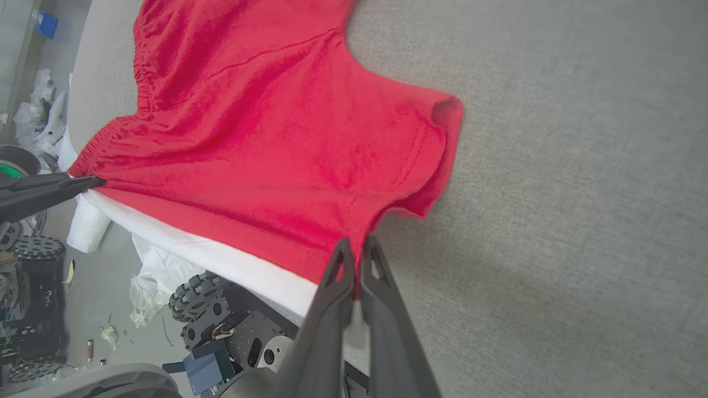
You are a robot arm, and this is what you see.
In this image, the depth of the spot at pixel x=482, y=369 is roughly 125mm.
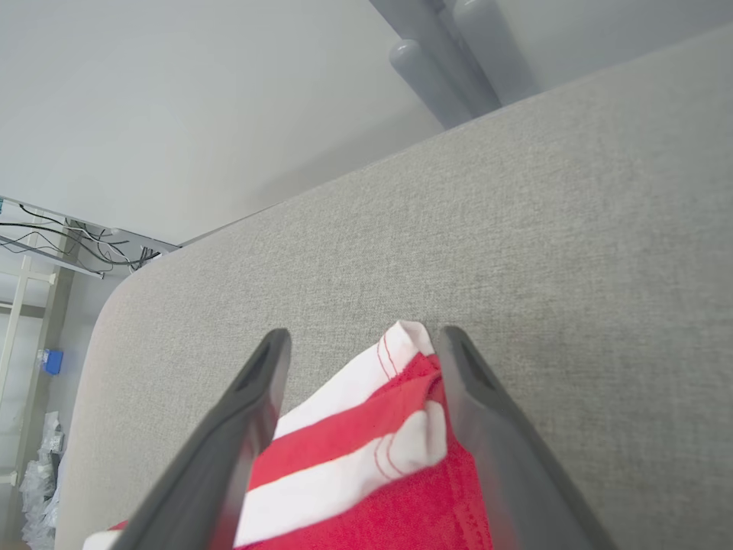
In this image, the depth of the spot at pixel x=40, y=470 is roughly 1270mm.
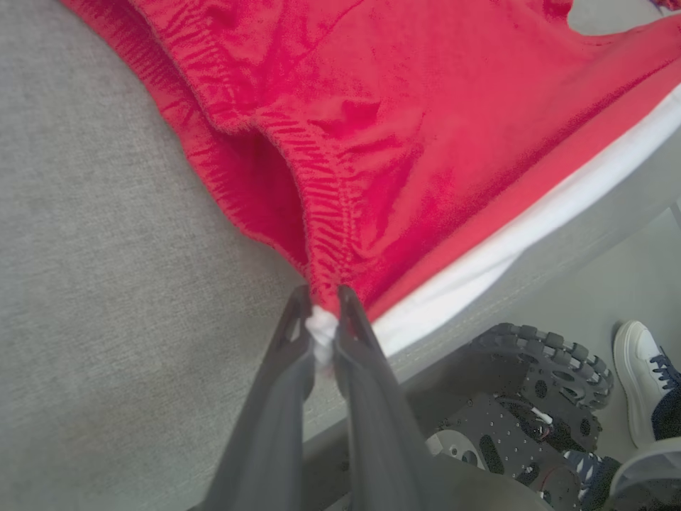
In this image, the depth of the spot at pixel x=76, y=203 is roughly 114mm.
